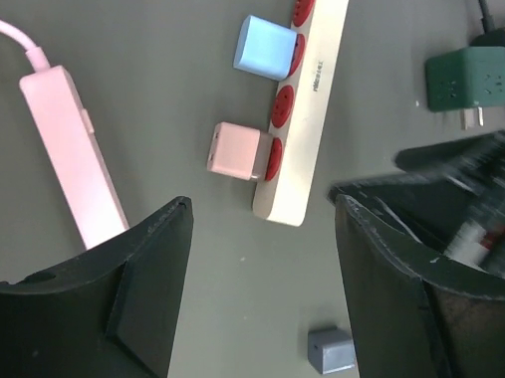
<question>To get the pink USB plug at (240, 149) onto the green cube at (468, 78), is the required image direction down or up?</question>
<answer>up</answer>
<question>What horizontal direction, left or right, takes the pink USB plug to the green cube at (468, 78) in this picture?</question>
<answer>right</answer>
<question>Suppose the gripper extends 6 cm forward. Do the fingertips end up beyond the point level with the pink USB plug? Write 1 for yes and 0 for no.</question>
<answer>0</answer>
